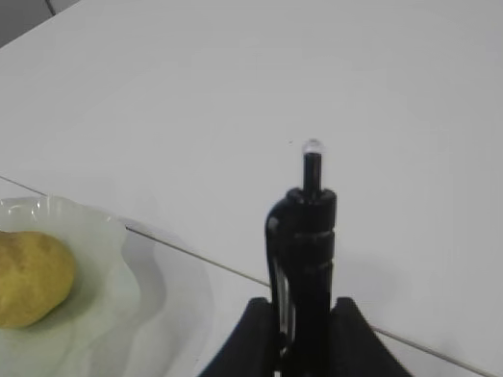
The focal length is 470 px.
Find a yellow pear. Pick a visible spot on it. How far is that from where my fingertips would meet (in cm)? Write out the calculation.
Where the fingertips would meet: pixel (298, 311), depth ≈ 12.1 cm
Yellow pear: pixel (35, 266), depth ≈ 34.2 cm
Ahead = object depth - fingertip depth = 34.2 - 12.1 = 22.1 cm
Right of the fingertips ≈ -19.1 cm
Down from the fingertips ≈ 1.4 cm
Distance = √(ahead² + right² + down²) = √(22.1² + (-19.1)² + 1.4²) = 29.2 cm
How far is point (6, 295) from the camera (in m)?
0.334
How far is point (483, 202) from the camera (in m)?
0.418
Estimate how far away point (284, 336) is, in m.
0.110
